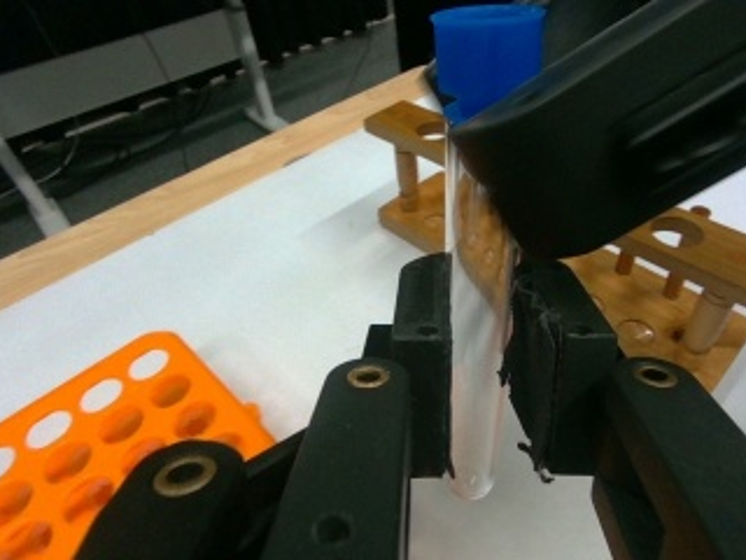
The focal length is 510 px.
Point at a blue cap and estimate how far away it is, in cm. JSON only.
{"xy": [486, 36], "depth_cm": 5.8}
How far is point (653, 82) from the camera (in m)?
0.059
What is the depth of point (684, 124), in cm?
6.1
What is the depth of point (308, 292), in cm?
33.2
